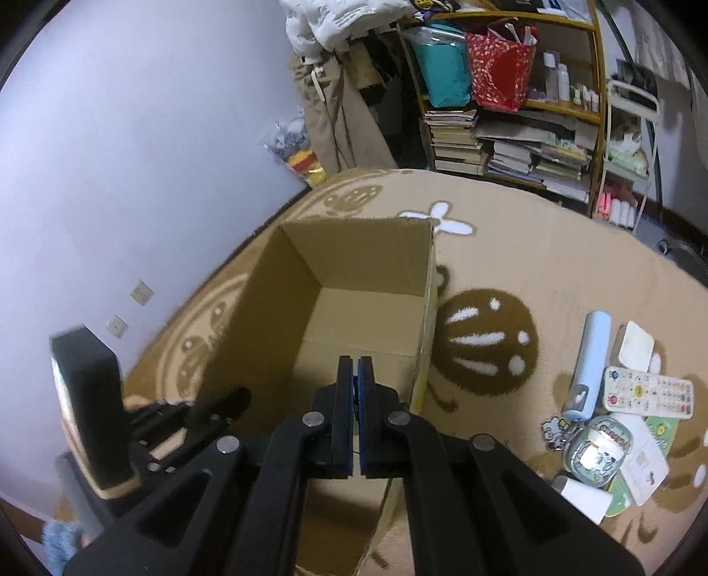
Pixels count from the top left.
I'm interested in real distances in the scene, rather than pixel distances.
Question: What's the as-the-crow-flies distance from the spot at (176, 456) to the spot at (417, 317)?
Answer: 0.238 m

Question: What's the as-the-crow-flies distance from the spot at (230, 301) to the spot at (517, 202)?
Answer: 0.466 m

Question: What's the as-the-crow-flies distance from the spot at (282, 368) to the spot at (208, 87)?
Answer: 1.150 m

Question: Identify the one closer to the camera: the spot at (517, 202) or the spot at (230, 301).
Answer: the spot at (517, 202)

